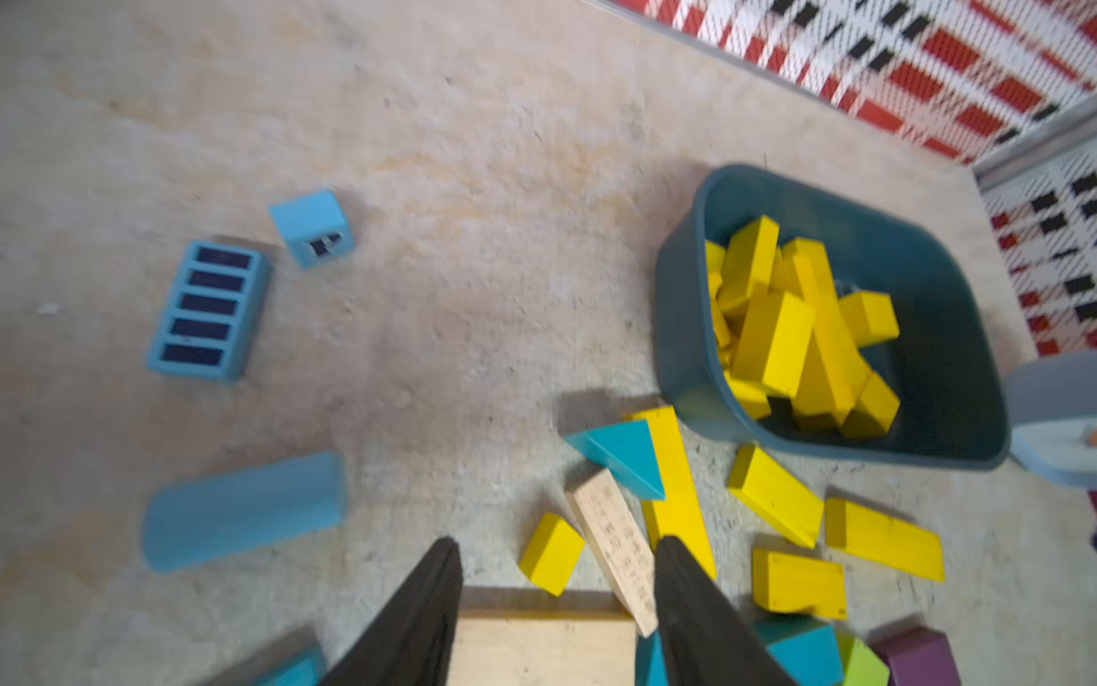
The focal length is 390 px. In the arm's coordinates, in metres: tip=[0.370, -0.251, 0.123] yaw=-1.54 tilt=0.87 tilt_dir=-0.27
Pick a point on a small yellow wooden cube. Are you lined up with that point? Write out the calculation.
Small yellow wooden cube: pixel (552, 561)
Where the gripper would land, going straight down: (479, 522)
Gap right in the picture ≈ 0.033 m
Gap up in the picture ≈ -0.015 m
Picture right, in the arm's axes = (cos(yaw), sin(yaw)) = (cos(-1.54), sin(-1.54)) = (0.031, -1.000)
Picture up, in the arm's axes = (-sin(yaw), cos(yaw)) = (1.000, 0.031)
Move = gap right · picture right + gap up · picture up = 0.033 · (0.031, -1.000) + (-0.015) · (1.000, 0.031) = (-0.014, -0.033) m
Target = tip + move = (0.370, -0.251) + (-0.014, -0.033) = (0.356, -0.284) m
Distance to move = √((-0.014)² + (-0.033)²) = 0.036 m
Lined up (within 0.02 m)? 0.036 ≥ 0.02, so no
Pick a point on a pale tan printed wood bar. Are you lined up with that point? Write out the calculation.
Pale tan printed wood bar: pixel (615, 547)
Where the gripper would land, going straight down: (479, 522)
Gap right in the picture ≈ 0.068 m
Gap up in the picture ≈ -0.011 m
Picture right, in the arm's axes = (cos(yaw), sin(yaw)) = (cos(-1.54), sin(-1.54)) = (0.031, -1.000)
Picture up, in the arm's axes = (-sin(yaw), cos(yaw)) = (1.000, 0.031)
Move = gap right · picture right + gap up · picture up = 0.068 · (0.031, -1.000) + (-0.011) · (1.000, 0.031) = (-0.009, -0.068) m
Target = tip + move = (0.370, -0.251) + (-0.009, -0.068) = (0.361, -0.319) m
Distance to move = √((-0.009)² + (-0.068)²) = 0.069 m
Lined up (within 0.02 m)? 0.069 ≥ 0.02, so no
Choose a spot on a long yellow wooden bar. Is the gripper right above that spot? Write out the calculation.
Long yellow wooden bar: pixel (672, 475)
Where the gripper would land, going straight down: (479, 522)
Gap right in the picture ≈ 0.106 m
Gap up in the picture ≈ 0.022 m
Picture right, in the arm's axes = (cos(yaw), sin(yaw)) = (cos(-1.54), sin(-1.54)) = (0.031, -1.000)
Picture up, in the arm's axes = (-sin(yaw), cos(yaw)) = (1.000, 0.031)
Move = gap right · picture right + gap up · picture up = 0.106 · (0.031, -1.000) + 0.022 · (1.000, 0.031) = (0.025, -0.105) m
Target = tip + move = (0.370, -0.251) + (0.025, -0.105) = (0.395, -0.356) m
Distance to move = √(0.025² + (-0.105)²) = 0.108 m
Lined up (within 0.02 m)? 0.108 ≥ 0.02, so no
